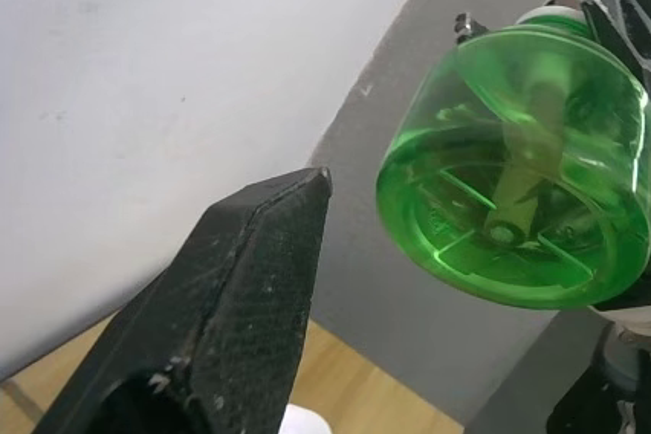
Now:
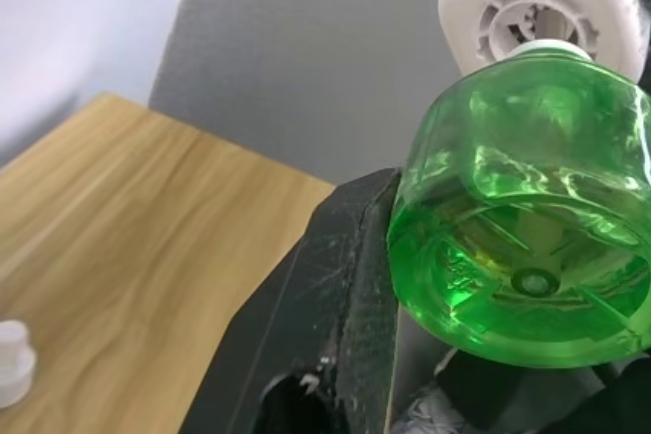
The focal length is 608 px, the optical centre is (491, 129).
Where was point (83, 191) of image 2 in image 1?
hidden
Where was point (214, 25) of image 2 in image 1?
hidden
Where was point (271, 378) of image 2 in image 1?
on the gripper
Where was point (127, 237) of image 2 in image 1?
hidden
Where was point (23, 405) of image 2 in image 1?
out of view
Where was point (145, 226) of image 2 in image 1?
hidden
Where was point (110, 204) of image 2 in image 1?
hidden
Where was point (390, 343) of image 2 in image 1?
on the gripper
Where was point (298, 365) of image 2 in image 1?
on the gripper
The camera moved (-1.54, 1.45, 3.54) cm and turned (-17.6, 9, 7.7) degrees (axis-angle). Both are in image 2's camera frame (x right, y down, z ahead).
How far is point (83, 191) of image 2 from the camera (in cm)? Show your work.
Same point in image 1: hidden, so can't triangulate
Depth by eye ≈ 42.3 cm
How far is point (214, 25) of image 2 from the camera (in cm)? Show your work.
Same point in image 1: hidden, so can't triangulate
Depth by eye ≈ 72.8 cm
